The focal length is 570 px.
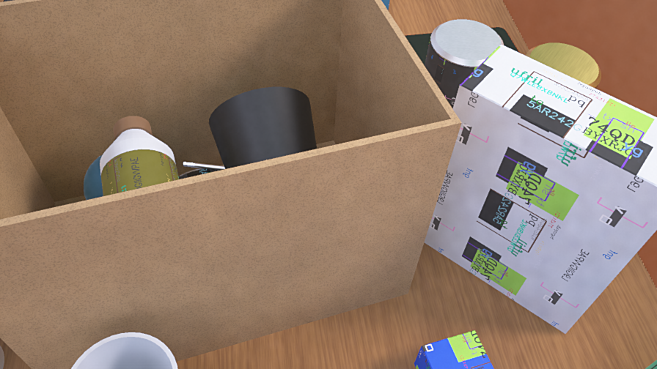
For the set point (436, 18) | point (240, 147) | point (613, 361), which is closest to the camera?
point (240, 147)

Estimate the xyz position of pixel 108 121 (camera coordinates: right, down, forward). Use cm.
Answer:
(-19.5, -5.6, 50.7)

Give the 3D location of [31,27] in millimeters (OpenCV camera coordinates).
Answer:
(-218, -115, 418)

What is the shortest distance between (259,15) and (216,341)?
271mm

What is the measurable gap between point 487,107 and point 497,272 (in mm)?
175

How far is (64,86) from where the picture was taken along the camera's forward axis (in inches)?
18.31

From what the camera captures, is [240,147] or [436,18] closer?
[240,147]

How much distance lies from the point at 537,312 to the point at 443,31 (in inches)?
11.29

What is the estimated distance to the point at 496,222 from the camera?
466mm

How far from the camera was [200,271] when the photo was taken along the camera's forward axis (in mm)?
378

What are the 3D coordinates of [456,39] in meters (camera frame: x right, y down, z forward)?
(0.128, -0.145, 0.573)

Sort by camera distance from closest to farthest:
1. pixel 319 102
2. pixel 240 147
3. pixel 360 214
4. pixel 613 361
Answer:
pixel 360 214 < pixel 240 147 < pixel 613 361 < pixel 319 102

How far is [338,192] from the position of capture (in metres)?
0.360

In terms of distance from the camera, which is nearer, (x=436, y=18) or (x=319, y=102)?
(x=319, y=102)

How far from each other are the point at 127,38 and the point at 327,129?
9.07 inches

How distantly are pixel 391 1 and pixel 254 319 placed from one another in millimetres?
522

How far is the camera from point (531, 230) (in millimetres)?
446

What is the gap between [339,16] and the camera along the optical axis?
501mm

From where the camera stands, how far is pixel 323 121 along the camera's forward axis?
23.57 inches

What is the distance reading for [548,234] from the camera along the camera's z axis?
43.7 cm

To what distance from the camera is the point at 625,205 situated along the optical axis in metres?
0.374

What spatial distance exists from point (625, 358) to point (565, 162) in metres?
0.215
